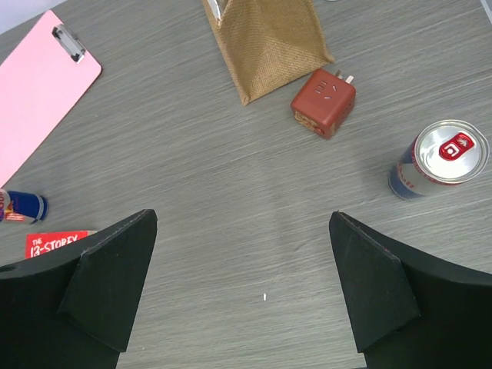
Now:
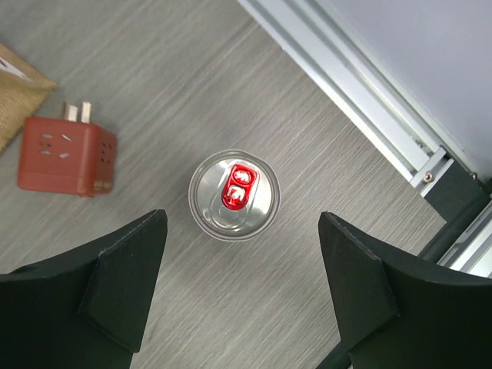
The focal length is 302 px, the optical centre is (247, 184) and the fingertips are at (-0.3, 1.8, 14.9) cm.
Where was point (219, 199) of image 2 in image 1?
[436, 148]
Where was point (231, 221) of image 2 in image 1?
[438, 165]
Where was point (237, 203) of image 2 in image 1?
[448, 156]
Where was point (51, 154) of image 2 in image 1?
[320, 94]
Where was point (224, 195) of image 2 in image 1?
[441, 147]
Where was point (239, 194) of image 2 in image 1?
[453, 151]
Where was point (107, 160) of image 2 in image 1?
[344, 116]
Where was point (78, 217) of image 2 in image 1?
[299, 145]
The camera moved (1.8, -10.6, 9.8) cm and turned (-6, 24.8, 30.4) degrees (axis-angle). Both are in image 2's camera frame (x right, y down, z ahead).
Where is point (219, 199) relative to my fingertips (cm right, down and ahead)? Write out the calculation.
Match in image 1: (436, 148)
Lens distortion: small
With the camera's turn undone = (436, 148) rotated by (6, -24.8, -30.4) degrees = (248, 73)
Disparity in y = 73 − 199 = -126 px
Pixels from centre = 73 − 184 = -111 px
Depth = (focal length × move down − pixels from centre × move ahead) / disparity = (302 × (-10.6) − (-111) × 9.8) / (-126) = (-3201.2 − (-1087.8)) / (-126) = -2113.4 / (-126) = 16.8 cm
Right of the camera = (x − centre x) × depth / focal length = (219 − 247) × 16.8 / 302 = -1.6 cm
Down from the camera = (y − centre y) × depth / focal length = (199 − 184) × 16.8 / 302 = 0.8 cm
From the fingertips = (right, down, depth) − fingertips = (-1.6, 0.8, 16.8) − (-0.3, 1.8, 14.9) = (-1.3, -1.0, 1.9) cm
Is that point where the fingertips would close? no
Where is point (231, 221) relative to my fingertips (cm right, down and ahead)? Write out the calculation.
Match in image 1: (438, 165)
Lens distortion: small
With the camera's turn undone = (438, 165) rotated by (6, -24.8, -30.4) degrees = (256, 87)
Disparity in y = 87 − 221 = -134 px
Pixels from centre = 87 − 184 = -97 px
Depth = (focal length × move down − pixels from centre × move ahead) / disparity = (302 × (-10.6) − (-97) × 9.8) / (-134) = (-3201.2 − (-950.6)) / (-134) = -2250.6 / (-134) = 16.8 cm
Right of the camera = (x − centre x) × depth / focal length = (231 − 247) × 16.8 / 302 = -0.9 cm
Down from the camera = (y − centre y) × depth / focal length = (221 − 184) × 16.8 / 302 = 2.1 cm
From the fingertips = (right, down, depth) − fingertips = (-0.9, 2.1, 16.8) − (-0.3, 1.8, 14.9) = (-0.6, 0.3, 1.9) cm
Is that point where the fingertips would close? maybe
